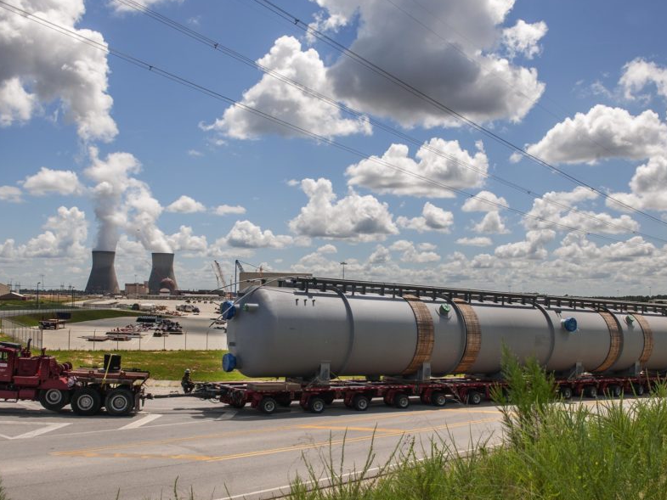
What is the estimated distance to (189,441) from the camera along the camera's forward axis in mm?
16911

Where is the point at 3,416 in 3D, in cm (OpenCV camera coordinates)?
(-1115, 565, 2049)

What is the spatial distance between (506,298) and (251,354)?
13882 millimetres

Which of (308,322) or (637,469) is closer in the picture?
(637,469)

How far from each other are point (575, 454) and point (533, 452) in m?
1.01

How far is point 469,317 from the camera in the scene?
88.9 ft

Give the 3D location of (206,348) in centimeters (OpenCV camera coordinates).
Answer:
(-1344, 1045, 6352)

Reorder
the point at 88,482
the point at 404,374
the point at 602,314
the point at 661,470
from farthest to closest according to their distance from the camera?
the point at 602,314 → the point at 404,374 → the point at 88,482 → the point at 661,470

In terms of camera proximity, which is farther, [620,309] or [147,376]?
[620,309]

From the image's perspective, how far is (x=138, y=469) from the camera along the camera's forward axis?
1360 centimetres

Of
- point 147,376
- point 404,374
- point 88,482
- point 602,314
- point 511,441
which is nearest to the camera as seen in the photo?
point 511,441

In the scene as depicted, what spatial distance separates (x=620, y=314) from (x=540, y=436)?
30695mm

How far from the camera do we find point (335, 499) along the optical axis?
5.29 meters

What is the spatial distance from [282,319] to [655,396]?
15.7 meters

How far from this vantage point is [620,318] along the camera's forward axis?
33040mm

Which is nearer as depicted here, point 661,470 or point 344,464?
point 661,470

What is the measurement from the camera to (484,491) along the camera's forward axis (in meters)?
6.02

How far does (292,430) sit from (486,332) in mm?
11987

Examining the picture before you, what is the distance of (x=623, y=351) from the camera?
32.5 metres

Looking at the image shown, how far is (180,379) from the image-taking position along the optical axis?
111ft

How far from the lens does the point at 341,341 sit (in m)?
23.6

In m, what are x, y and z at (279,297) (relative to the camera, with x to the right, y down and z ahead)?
(-2.07, 1.83, 22.87)

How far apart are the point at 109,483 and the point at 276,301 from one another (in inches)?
430
